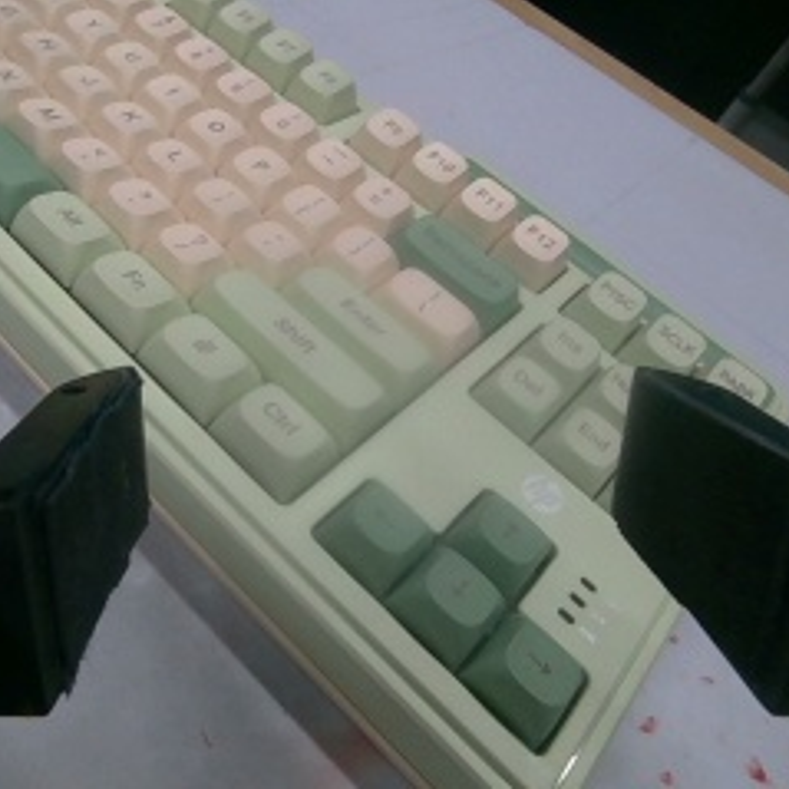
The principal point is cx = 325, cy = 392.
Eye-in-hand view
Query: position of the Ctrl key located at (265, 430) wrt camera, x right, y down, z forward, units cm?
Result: (-1.2, 0.8, 14.5)
